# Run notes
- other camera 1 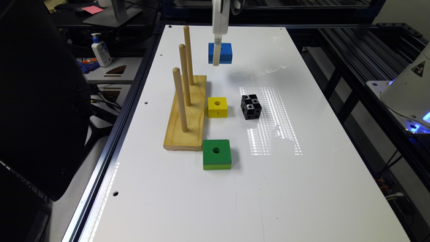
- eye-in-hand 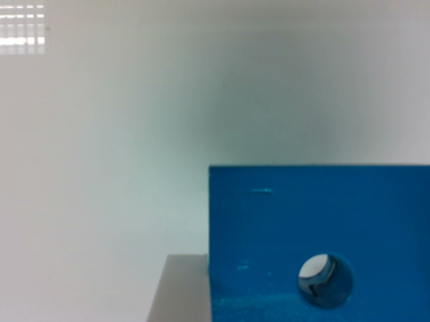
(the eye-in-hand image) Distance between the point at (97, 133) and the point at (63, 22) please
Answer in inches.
2.7 inches
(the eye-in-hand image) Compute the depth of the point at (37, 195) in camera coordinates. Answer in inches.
10.0 inches
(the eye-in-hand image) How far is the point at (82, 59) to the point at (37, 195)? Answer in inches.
3.4 inches
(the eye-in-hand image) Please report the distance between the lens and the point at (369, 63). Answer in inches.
10.0 inches
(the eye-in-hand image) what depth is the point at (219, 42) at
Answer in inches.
9.9 inches
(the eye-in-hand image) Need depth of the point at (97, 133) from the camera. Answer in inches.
9.9 inches
